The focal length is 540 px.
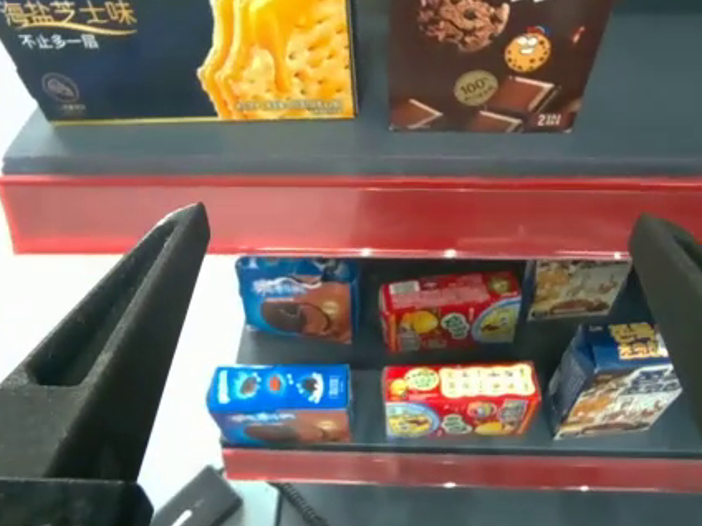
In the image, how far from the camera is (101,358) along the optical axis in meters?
0.085

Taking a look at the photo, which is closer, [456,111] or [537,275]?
[456,111]

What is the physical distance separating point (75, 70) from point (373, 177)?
0.491 feet

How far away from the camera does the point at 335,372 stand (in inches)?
20.52

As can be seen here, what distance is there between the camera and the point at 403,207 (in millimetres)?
255

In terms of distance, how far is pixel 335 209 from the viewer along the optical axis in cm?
25.9

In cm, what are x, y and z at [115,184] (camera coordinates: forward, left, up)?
(26.3, 11.2, 3.8)

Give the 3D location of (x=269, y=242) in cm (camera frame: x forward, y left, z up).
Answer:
(27.2, 4.0, 1.0)

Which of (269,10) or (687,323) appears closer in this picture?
(687,323)

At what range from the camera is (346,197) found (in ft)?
0.835

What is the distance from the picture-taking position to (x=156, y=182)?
26.2 cm

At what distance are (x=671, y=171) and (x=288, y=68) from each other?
0.599 feet

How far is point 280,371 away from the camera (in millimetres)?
525

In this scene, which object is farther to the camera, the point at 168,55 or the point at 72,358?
the point at 168,55

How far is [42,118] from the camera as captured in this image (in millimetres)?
287

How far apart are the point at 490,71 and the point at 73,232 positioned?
0.217 m

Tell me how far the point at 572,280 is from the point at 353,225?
401 millimetres
